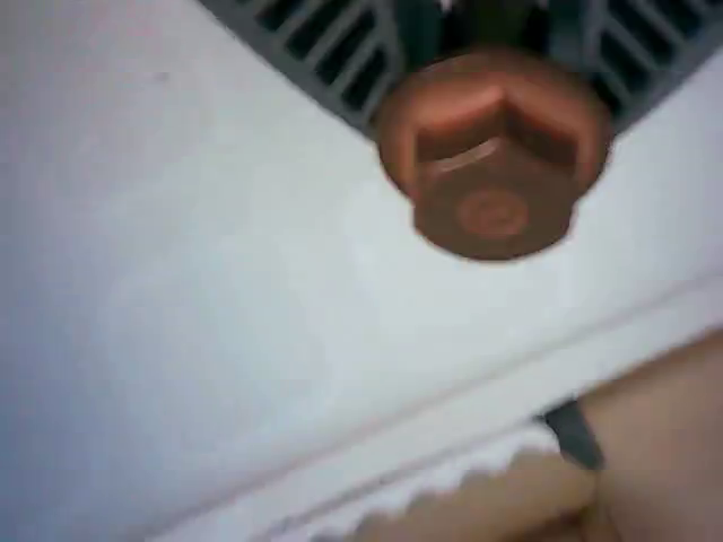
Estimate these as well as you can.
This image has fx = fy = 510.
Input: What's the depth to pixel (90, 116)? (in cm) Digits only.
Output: 28.2
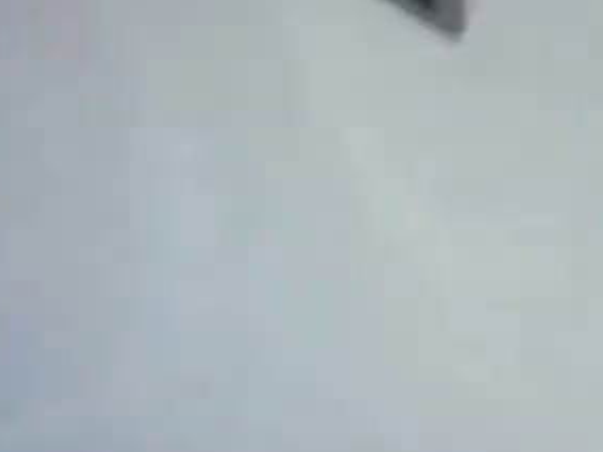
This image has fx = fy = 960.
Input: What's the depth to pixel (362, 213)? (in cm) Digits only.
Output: 20.3
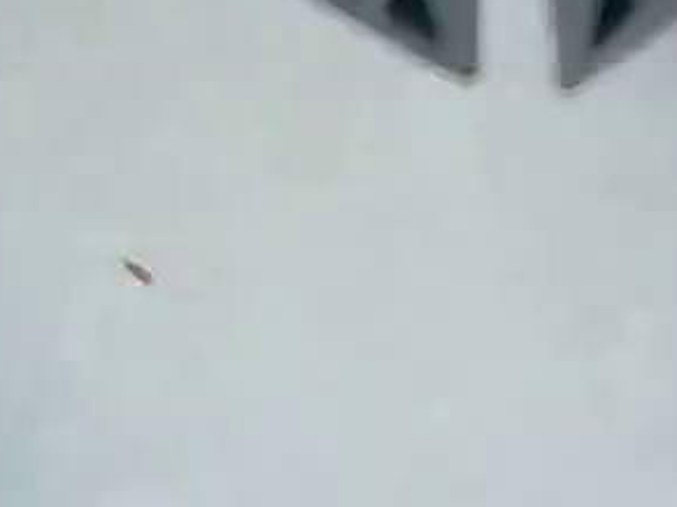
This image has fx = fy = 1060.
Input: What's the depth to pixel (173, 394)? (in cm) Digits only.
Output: 17.3
